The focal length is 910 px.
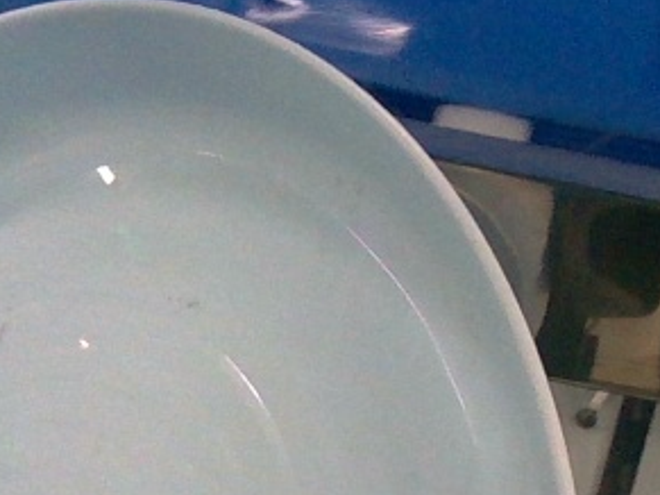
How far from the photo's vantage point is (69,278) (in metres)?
0.150

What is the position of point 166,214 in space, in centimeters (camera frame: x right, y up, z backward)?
(-2.4, 0.5, -14.3)

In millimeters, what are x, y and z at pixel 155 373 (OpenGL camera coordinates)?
(-25, -19, -138)

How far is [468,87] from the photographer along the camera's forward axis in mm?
206

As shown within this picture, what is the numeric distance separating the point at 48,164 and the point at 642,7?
0.126 meters

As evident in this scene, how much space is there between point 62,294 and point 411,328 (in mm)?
60

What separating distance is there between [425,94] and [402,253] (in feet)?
0.324

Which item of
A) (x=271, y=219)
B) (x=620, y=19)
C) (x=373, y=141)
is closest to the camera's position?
(x=373, y=141)

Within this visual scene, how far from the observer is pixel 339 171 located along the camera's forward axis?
0.409ft

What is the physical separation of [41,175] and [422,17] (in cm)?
9.3

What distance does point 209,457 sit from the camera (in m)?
0.129

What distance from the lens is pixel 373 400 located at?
0.395 feet

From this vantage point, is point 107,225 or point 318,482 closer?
point 318,482

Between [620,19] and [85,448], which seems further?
[620,19]

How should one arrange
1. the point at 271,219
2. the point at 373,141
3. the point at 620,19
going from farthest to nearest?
1. the point at 620,19
2. the point at 271,219
3. the point at 373,141

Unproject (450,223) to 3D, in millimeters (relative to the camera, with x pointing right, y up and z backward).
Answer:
(13, 3, -101)

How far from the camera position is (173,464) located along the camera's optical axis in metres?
0.131

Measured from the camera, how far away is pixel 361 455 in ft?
0.391

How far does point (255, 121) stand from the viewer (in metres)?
0.132

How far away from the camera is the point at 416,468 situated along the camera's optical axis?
0.350ft

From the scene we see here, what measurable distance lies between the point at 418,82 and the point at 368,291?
0.096m

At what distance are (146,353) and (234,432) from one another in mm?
20
